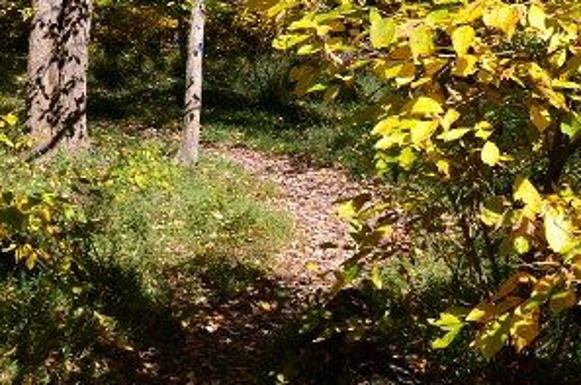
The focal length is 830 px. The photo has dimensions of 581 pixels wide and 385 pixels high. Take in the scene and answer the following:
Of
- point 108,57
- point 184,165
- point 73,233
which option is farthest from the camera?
point 108,57

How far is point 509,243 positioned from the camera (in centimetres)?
221

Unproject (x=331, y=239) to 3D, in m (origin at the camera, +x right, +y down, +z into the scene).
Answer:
(0.45, 0.48, 8.85)

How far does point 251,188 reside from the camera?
34.0 feet

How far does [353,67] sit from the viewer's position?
271 cm

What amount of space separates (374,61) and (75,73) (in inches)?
265

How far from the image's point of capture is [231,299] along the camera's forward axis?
24.1ft

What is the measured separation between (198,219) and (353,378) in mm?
3509

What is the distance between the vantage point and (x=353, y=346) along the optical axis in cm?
573

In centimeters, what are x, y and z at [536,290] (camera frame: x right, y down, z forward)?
(70, 28, 234)

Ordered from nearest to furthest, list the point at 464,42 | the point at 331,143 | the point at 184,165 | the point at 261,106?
the point at 464,42, the point at 184,165, the point at 331,143, the point at 261,106

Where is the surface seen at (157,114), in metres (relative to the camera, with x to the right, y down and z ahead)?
(-2.34, -1.45, 15.54)

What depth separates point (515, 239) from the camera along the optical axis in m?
2.19

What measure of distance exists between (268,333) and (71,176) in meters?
2.36

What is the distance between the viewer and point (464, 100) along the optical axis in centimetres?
241

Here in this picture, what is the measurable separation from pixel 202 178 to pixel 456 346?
531 cm

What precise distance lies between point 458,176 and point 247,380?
294cm

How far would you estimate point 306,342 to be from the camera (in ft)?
19.7

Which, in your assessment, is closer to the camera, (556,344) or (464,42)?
(464,42)

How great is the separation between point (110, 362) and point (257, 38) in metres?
12.3

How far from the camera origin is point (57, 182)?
23.4 feet

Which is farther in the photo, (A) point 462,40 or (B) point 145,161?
(B) point 145,161
